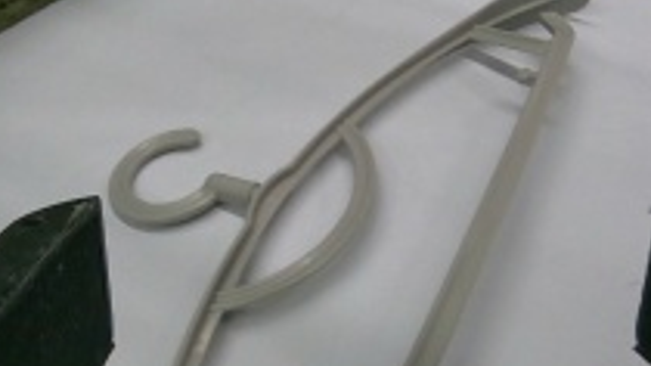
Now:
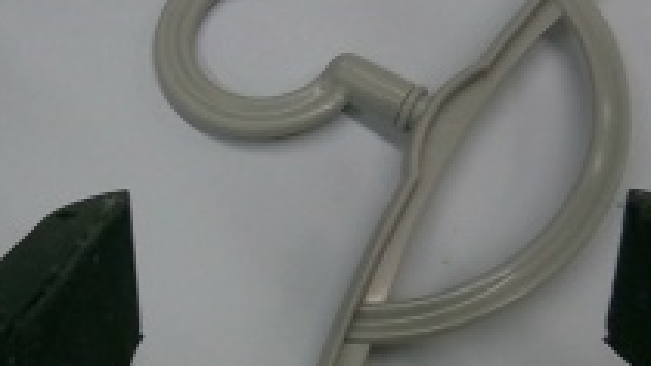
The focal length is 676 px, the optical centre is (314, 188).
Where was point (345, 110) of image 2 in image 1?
[217, 204]
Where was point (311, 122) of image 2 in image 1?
[195, 210]
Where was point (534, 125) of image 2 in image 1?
[329, 197]
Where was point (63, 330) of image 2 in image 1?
on the gripper
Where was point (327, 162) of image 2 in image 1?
[206, 232]
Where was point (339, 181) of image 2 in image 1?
[213, 240]
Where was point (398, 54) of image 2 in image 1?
[250, 173]
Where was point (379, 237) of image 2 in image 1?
[230, 258]
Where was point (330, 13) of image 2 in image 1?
[211, 159]
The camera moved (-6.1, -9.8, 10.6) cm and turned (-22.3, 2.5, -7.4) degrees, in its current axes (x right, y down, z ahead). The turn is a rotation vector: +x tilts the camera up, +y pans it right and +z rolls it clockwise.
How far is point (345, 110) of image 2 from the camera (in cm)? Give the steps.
Match in image 1: (217, 204)
Lens distortion: small
Without the rotation = (217, 204) rotated by (22.3, -2.5, 7.4) degrees = (195, -87)
Disparity in y = -87 - 110 = -197 px
Pixels from centre = -87 - 188 = -275 px
Depth = (focal length · move down - pixels from centre · move ahead) / disparity = (676 · (-9.8) - (-275) · 10.6) / (-197) = (-6624.8 - (-2915)) / (-197) = -3709.8 / (-197) = 18.8 cm
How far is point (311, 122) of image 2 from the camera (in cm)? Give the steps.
Match in image 1: (195, 210)
Lens distortion: small
Without the rotation = (195, 210) rotated by (22.3, -2.5, 7.4) degrees = (170, -84)
Disparity in y = -84 - 122 = -206 px
Pixels from centre = -84 - 188 = -272 px
Depth = (focal length · move down - pixels from centre · move ahead) / disparity = (676 · (-9.8) - (-272) · 10.6) / (-206) = (-6624.8 - (-2883.2)) / (-206) = -3741.6 / (-206) = 18.2 cm
